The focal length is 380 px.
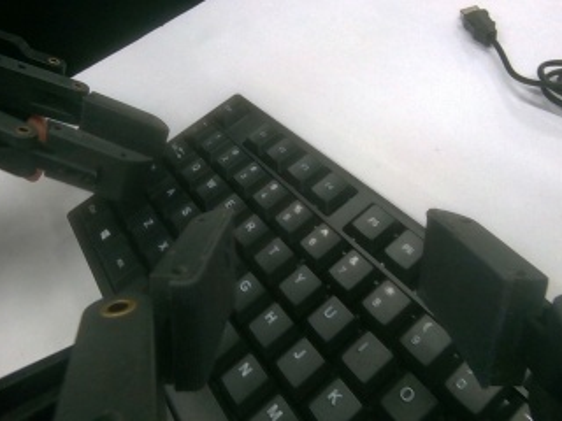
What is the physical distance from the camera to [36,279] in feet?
0.723

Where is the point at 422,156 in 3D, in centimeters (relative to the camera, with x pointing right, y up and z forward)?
(7.7, 2.9, 20.5)

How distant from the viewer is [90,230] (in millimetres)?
208

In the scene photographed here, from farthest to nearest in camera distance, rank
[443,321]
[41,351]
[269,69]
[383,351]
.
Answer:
[269,69]
[41,351]
[383,351]
[443,321]

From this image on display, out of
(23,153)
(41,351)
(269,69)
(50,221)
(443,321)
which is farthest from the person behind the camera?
(269,69)

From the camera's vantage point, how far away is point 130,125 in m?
0.198

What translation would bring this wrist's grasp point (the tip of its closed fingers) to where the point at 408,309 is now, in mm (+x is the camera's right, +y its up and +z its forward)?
(34, -30, 25)

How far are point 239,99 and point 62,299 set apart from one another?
153 millimetres

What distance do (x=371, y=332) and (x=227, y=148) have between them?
0.128m

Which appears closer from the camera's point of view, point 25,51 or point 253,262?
point 253,262

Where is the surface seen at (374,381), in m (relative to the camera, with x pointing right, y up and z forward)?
(0.032, -0.058, 0.127)

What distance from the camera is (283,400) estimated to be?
13.1 cm

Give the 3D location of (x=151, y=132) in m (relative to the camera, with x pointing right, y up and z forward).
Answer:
(-0.067, 0.041, 0.201)

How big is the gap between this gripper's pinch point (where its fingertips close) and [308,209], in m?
0.064

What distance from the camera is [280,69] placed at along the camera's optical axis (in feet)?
0.937

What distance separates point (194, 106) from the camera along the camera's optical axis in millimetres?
285

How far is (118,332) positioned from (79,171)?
13.6 cm

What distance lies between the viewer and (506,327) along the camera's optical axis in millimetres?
69

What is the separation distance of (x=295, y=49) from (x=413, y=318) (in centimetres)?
23.2

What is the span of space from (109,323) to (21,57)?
0.638 ft

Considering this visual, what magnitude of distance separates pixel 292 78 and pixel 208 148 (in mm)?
96

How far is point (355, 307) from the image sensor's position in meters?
0.147

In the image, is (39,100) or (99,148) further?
(39,100)

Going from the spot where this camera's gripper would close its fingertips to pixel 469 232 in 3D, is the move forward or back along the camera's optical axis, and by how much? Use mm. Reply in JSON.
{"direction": "back", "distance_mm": 29}

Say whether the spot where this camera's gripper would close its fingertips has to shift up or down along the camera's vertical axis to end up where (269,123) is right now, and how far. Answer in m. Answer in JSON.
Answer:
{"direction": "up", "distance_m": 0.057}

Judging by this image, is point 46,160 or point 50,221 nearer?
point 46,160

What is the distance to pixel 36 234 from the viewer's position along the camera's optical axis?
24.3 cm
